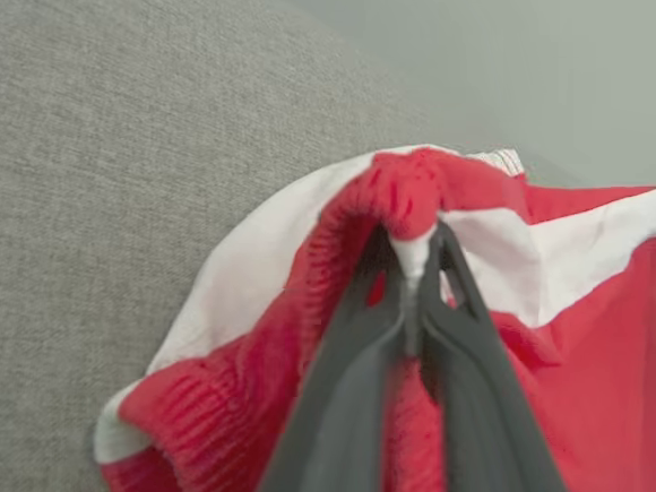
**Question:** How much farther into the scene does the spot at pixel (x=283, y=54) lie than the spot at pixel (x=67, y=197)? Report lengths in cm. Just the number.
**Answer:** 10.2

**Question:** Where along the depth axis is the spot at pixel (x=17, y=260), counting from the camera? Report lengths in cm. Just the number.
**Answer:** 13.7

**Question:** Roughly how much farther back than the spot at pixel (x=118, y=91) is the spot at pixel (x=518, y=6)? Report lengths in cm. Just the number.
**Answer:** 44.5

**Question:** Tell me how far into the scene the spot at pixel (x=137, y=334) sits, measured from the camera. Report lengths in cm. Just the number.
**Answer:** 14.6

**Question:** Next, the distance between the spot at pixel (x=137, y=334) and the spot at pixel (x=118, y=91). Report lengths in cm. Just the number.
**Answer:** 8.0

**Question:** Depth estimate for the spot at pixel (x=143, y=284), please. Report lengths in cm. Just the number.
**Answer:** 15.3

